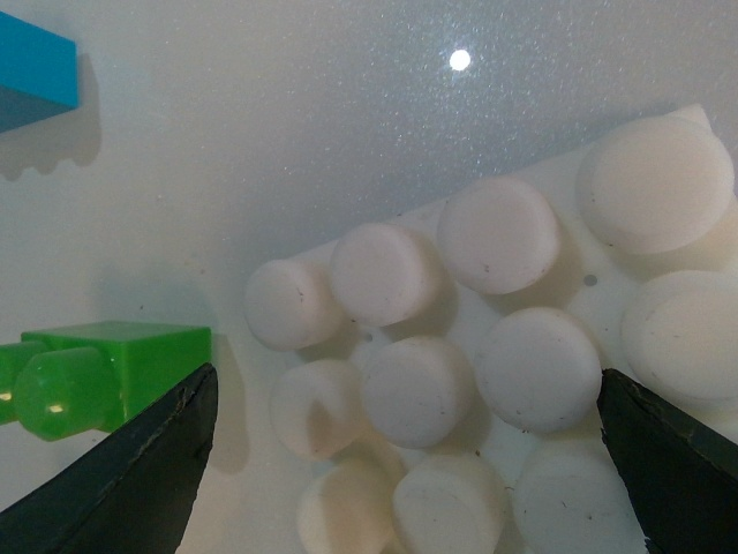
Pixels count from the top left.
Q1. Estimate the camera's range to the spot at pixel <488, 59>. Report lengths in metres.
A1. Approx. 0.118 metres.

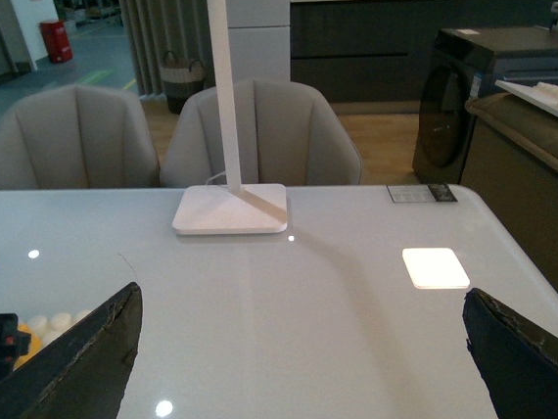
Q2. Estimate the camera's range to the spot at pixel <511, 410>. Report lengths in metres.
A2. Approx. 0.084 metres.

